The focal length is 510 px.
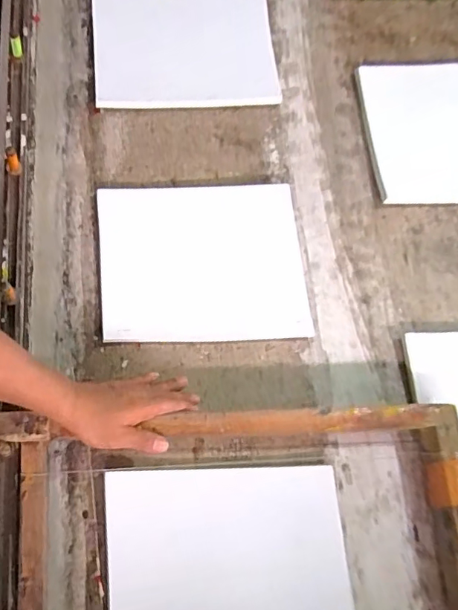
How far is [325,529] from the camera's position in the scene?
597mm

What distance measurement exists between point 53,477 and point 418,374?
468 mm

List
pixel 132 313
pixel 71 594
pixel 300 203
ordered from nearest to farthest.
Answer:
pixel 71 594
pixel 132 313
pixel 300 203

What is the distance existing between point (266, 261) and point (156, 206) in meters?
0.17

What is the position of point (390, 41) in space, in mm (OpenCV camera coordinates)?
(222, -389, 862)

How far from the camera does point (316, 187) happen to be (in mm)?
777

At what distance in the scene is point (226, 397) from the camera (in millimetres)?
644

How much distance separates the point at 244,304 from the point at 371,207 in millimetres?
231

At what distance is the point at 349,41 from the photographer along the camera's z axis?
850mm

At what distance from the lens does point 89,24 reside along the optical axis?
76.7 cm

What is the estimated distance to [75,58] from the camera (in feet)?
2.46

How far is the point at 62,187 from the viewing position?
679 mm

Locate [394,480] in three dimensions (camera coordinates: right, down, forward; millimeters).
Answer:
(186, 216, 659)

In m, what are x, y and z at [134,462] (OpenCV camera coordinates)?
(-0.119, 0.191, 0.585)

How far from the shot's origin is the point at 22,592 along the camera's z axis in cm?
47.4

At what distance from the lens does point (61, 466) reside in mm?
569

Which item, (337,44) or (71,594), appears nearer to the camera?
(71,594)

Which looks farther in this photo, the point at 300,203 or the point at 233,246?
the point at 300,203

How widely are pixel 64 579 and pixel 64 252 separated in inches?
16.00

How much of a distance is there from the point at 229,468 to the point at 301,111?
527 mm

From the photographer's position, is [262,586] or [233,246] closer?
[262,586]

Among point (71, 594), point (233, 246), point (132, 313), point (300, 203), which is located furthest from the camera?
point (300, 203)

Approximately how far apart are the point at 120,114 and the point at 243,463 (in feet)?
1.67
